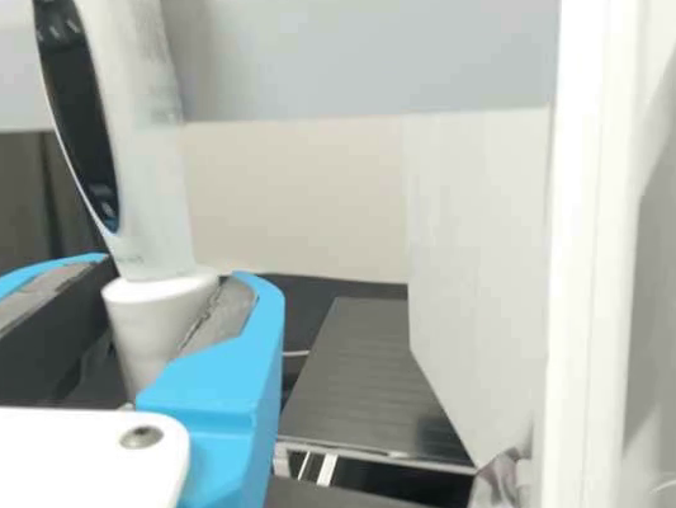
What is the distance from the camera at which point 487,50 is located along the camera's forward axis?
151 millimetres

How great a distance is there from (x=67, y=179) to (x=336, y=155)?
1.685ft

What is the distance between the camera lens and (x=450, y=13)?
151 mm

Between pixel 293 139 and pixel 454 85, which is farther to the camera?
pixel 293 139

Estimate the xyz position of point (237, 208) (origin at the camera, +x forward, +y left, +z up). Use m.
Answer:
(1.104, 0.202, 0.091)

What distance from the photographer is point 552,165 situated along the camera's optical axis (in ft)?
0.493

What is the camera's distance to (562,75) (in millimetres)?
144

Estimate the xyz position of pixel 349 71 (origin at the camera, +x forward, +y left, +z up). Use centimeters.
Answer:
(16.4, -0.3, 5.5)

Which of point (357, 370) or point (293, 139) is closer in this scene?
point (357, 370)

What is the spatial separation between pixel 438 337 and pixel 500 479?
0.147 meters

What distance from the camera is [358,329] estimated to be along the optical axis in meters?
0.654

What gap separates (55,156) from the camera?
101.2cm

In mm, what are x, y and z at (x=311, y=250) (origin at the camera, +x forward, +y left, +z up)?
(1100, 53, 6)

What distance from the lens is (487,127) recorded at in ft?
0.992

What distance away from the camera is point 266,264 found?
3.776 feet

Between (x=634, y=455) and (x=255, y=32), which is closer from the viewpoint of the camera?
(x=255, y=32)

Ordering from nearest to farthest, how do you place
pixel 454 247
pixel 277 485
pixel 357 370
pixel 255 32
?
pixel 255 32 → pixel 454 247 → pixel 277 485 → pixel 357 370

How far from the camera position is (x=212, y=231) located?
114.7 cm

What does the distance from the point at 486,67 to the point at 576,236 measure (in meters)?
0.052

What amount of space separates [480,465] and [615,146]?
0.309 metres

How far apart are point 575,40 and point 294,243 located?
97.4 cm

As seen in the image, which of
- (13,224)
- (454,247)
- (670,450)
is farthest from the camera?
(13,224)
